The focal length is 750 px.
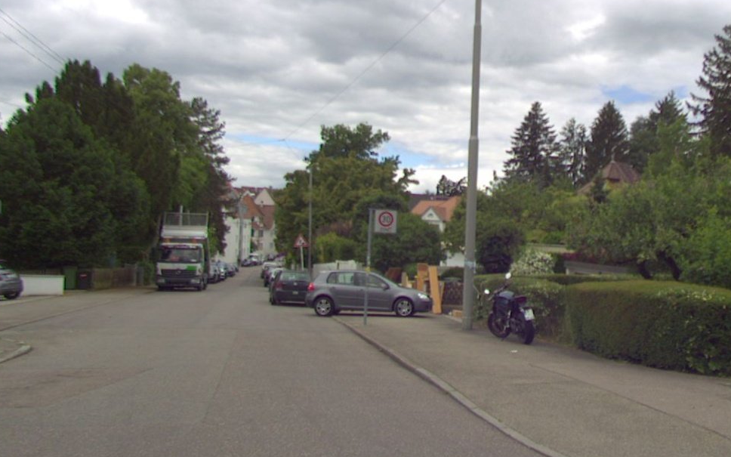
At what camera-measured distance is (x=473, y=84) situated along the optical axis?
18.1 metres

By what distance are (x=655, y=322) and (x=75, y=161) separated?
100 feet

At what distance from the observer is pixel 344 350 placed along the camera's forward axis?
542 inches

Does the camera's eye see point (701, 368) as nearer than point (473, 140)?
Yes

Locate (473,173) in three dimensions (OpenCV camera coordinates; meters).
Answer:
(2.64, -1.30, 18.07)

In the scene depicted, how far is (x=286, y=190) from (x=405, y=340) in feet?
175

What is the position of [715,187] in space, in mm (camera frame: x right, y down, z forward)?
(7855, -896, 16012)

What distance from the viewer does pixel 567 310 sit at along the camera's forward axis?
14.0 m

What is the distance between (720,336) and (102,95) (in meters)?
40.9

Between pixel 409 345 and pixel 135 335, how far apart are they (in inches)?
215

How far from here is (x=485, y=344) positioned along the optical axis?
14.3 meters

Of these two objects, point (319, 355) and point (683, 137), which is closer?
point (319, 355)

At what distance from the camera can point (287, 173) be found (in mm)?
68597

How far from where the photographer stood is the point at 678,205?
15.7 m

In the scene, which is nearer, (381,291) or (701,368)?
(701,368)

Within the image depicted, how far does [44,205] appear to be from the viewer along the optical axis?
35.2 meters

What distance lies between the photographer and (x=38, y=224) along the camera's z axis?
34755 mm

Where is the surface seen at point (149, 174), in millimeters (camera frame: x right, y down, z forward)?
(-11355, -2823, 42704)

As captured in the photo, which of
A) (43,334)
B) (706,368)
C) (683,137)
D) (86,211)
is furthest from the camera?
(683,137)

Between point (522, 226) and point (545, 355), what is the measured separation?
18.7 meters

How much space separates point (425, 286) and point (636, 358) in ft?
54.3

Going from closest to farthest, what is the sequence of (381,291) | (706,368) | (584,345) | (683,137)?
(706,368), (584,345), (381,291), (683,137)

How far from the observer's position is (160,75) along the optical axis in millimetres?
75637
